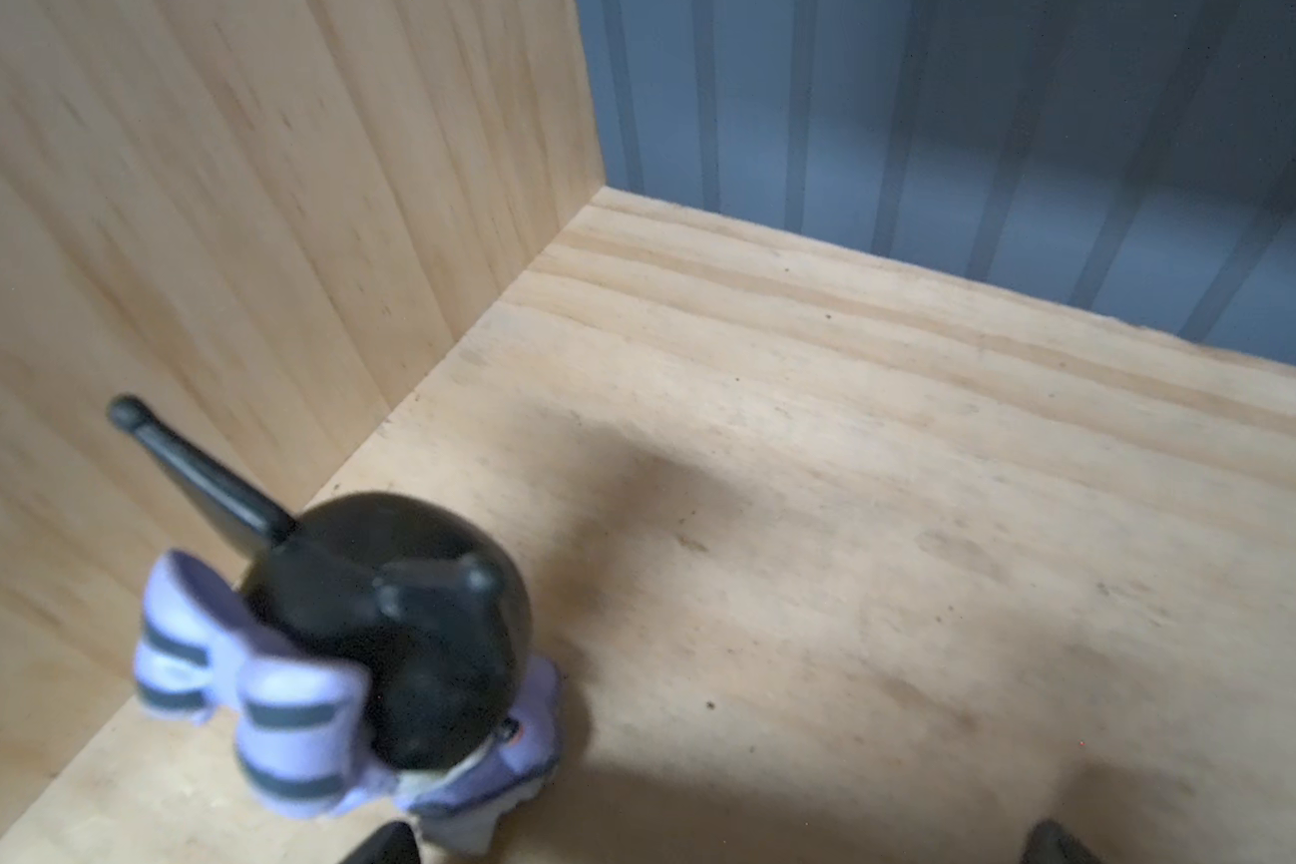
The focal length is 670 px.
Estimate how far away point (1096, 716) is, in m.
0.109
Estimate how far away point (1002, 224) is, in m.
0.357
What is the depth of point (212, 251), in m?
0.107
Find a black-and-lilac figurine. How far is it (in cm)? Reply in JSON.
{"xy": [382, 678], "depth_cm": 7.2}
